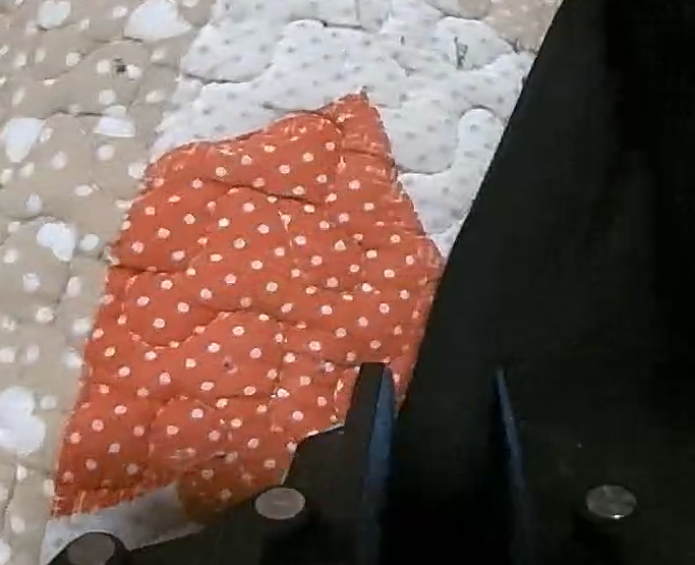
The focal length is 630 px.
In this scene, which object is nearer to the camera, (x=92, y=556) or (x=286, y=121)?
(x=92, y=556)

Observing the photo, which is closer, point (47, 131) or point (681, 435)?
point (47, 131)

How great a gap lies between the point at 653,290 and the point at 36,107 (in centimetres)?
15.8

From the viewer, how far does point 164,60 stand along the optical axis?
0.415 feet

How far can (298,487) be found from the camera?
87 millimetres

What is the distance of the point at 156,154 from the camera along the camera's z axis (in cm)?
12.3

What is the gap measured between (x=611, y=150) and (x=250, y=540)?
5.19 inches

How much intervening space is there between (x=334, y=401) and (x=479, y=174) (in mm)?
62

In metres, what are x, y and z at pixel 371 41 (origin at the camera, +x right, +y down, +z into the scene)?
(0.005, -0.055, 0.137)

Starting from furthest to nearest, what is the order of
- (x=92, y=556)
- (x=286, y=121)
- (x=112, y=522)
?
(x=286, y=121)
(x=112, y=522)
(x=92, y=556)

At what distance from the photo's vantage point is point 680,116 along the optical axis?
0.162 m

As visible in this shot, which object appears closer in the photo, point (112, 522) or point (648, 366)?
point (112, 522)

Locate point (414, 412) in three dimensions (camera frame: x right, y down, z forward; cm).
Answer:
(1.3, 2.6, 12.4)

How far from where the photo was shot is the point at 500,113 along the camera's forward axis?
145 mm

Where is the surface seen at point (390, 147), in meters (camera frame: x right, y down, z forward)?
(0.009, -0.029, 0.134)

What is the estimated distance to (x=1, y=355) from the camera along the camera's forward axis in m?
0.112

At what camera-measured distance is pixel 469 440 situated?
4.92 inches

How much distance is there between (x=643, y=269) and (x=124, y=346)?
126 mm

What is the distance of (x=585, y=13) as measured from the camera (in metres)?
0.153

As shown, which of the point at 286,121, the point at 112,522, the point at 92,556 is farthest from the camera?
the point at 286,121

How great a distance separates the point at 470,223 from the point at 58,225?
0.088 metres

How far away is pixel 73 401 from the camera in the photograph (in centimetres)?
11.1

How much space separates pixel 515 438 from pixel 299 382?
0.046 m
